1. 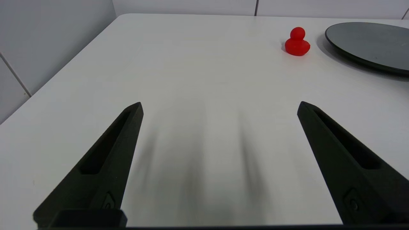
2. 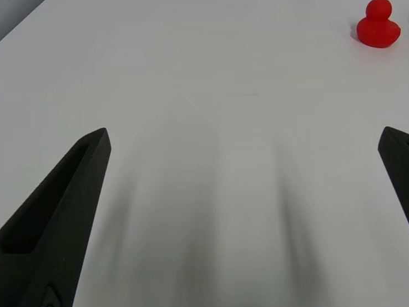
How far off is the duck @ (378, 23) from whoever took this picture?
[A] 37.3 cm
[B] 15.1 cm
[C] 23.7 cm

[A]

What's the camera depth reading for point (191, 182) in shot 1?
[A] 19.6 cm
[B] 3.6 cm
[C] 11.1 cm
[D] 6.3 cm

[A]

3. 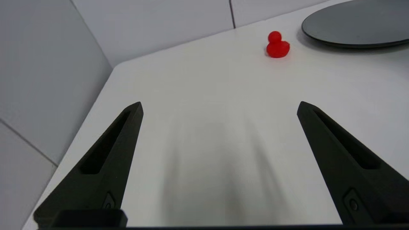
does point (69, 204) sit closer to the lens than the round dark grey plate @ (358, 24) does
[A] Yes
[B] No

[A]

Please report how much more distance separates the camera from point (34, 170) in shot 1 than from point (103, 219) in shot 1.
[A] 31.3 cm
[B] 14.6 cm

[B]

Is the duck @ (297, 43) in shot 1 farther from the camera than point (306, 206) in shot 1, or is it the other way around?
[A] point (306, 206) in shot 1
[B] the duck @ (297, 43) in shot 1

[B]

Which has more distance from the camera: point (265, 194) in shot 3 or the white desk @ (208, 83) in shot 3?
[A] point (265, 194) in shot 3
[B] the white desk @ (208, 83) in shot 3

[B]

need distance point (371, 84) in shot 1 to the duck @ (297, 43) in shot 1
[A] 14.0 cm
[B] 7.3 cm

[A]

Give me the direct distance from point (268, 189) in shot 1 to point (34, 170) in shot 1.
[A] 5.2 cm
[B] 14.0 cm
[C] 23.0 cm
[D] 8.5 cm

[C]

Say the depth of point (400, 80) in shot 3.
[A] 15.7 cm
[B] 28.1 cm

[B]

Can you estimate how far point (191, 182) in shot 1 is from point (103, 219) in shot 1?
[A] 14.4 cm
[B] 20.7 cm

[A]

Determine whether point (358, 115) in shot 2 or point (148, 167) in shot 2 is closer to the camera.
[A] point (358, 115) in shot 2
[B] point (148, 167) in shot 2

[B]

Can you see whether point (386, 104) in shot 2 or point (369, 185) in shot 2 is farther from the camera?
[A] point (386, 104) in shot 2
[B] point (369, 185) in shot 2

[A]

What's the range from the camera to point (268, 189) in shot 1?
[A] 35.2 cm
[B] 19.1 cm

[B]

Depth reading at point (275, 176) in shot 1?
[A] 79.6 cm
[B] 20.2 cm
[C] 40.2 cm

[B]

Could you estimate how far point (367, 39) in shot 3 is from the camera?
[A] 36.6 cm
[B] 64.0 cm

[A]

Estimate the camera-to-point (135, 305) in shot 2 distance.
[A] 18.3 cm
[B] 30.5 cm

[A]

